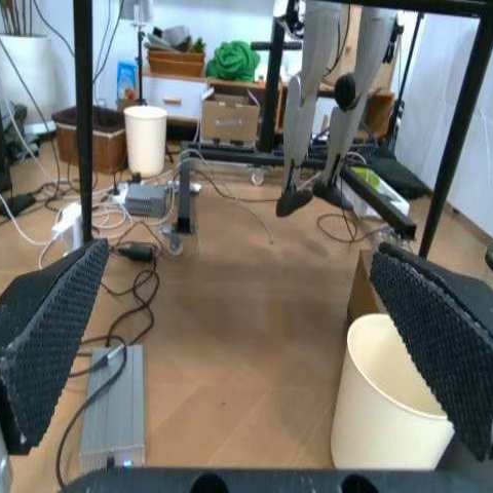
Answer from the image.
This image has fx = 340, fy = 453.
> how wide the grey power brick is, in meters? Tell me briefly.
Just about 0.135 meters.
